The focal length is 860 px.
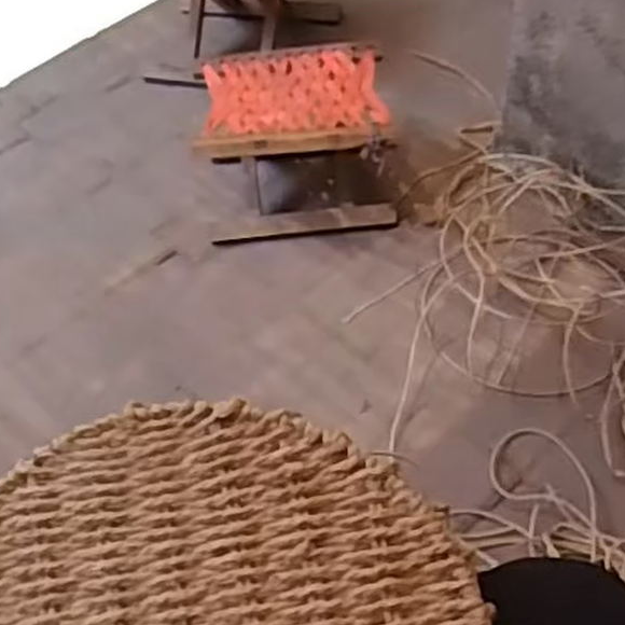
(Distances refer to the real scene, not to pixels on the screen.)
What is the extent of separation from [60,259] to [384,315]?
0.512 metres

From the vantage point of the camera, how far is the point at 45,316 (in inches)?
49.69

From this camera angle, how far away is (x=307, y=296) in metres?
1.280

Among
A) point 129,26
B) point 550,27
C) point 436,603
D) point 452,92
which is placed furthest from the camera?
point 129,26

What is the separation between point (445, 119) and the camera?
1.522m

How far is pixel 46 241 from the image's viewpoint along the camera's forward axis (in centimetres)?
137.4

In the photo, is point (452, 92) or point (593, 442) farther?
point (452, 92)

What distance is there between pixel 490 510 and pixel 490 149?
2.190ft

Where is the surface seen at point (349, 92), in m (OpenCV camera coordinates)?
(0.053, -0.320, 1.291)

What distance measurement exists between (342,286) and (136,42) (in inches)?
31.10

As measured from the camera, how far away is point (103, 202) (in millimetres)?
1443

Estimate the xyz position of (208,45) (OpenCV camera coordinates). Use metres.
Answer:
(-0.204, -0.517, 1.724)

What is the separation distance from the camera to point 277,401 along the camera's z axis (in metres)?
1.162

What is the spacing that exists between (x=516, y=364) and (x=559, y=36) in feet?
1.501

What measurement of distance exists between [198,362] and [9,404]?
0.263m

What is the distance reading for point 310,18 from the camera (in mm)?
1759

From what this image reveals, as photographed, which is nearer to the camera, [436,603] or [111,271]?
[436,603]

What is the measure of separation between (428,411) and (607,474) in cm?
23.2

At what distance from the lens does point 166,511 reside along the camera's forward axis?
0.418 m

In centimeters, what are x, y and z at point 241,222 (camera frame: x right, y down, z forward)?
(-10.9, -13.6, 133.6)

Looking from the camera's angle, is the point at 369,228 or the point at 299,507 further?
the point at 369,228

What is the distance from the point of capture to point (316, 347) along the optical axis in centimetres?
121.0

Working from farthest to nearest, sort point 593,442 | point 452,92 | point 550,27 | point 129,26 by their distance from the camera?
point 129,26
point 452,92
point 550,27
point 593,442
